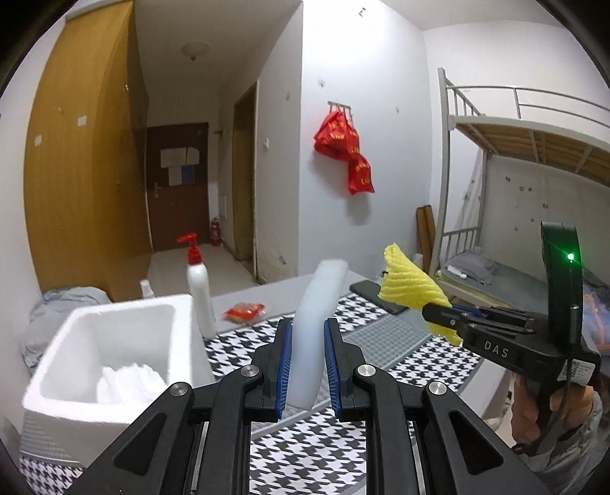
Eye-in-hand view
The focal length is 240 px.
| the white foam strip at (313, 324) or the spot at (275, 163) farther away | spot at (275, 163) |
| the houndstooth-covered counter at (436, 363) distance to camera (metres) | 0.347 |
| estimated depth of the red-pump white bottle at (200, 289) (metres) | 0.376 |
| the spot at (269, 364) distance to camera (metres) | 0.082 |
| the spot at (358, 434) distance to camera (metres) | 0.237 |
